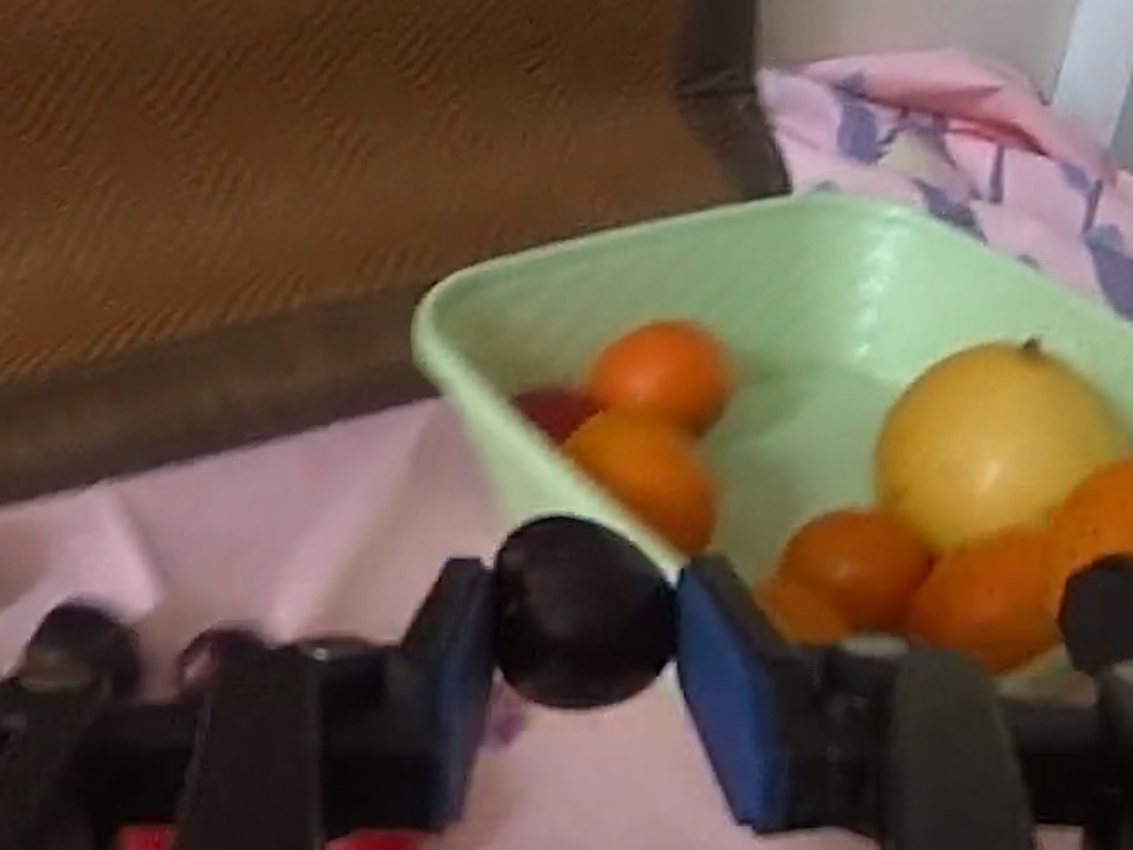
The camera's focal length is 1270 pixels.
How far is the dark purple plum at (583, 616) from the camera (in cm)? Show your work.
Physical size ≈ 2.3 cm
Edge pixels: (582, 518), (585, 709)
Size in the image = sqrt((585 - 582)^2 + (709 - 518)^2) = 191 px
Depth = focal length * physical size / size in the image = 1270 * 2.3 / 191 = 15.3 cm
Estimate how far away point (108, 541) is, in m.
0.28
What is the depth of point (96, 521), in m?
0.29
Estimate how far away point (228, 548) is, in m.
0.29
